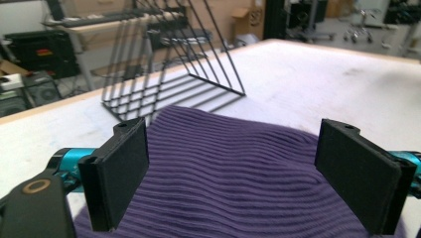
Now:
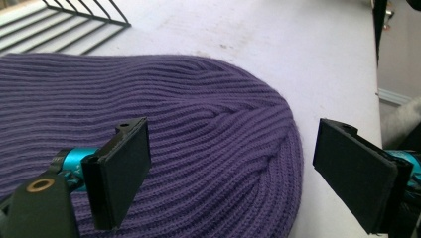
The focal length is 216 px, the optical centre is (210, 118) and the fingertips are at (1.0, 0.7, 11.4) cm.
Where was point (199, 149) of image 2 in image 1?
[302, 207]
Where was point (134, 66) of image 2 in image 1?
[253, 129]
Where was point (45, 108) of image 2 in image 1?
[191, 146]
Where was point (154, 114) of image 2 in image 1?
[266, 169]
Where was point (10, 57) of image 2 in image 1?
[171, 107]
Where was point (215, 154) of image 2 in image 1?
[317, 215]
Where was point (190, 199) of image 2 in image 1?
out of view
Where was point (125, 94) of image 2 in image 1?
[245, 149]
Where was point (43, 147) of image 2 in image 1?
[188, 175]
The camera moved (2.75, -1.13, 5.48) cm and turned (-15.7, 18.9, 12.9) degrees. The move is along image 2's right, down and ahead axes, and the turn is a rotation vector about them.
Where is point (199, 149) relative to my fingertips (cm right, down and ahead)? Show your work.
Same point in image 1: (302, 207)
Lens distortion: small
Without the rotation = (302, 207) rotated by (15.7, -18.9, -12.9) degrees = (232, 127)
Disparity in x = 232 - 199 = 33 px
Pixels from centre = 232 - 210 = 22 px
Depth = (focal length * move right - pixels from centre * move ahead) / disparity = (216 * 2.75 - 22 * 5.48) / 33 = (594 - 120.56) / 33 = 473.44 / 33 = 14.3 cm
Right of the camera = (x - centre x) * depth / focal length = (199 - 210) * 14.3 / 216 = -0.7 cm
Down from the camera = (y - centre y) * depth / focal length = (149 - 118) * 14.3 / 216 = 2.1 cm
From the fingertips = (right, down, depth) - fingertips = (-0.7, 2.1, 14.3) - (1.0, 0.7, 11.4) = (-1.7, 1.4, 2.9) cm
Between the fingers? no
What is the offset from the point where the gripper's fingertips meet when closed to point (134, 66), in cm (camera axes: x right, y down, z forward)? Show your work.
Same point in image 1: (253, 129)
Lens distortion: small
Without the rotation = (253, 129) rotated by (15.7, -18.9, -12.9) degrees = (176, 67)
Disparity in x = 176 - 134 = 42 px
Pixels from centre = 176 - 210 = -34 px
Depth = (focal length * move right - pixels from centre * move ahead) / disparity = (216 * 2.75 - (-34) * 5.48) / 42 = (594 - (-186.32)) / 42 = 780.32 / 42 = 18.6 cm
Right of the camera = (x - centre x) * depth / focal length = (134 - 210) * 18.6 / 216 = -6.5 cm
Down from the camera = (y - centre y) * depth / focal length = (66 - 118) * 18.6 / 216 = -4.5 cm
From the fingertips = (right, down, depth) - fingertips = (-6.5, -4.5, 18.6) - (1.0, 0.7, 11.4) = (-7.5, -5.2, 7.2) cm
Between the fingers? no
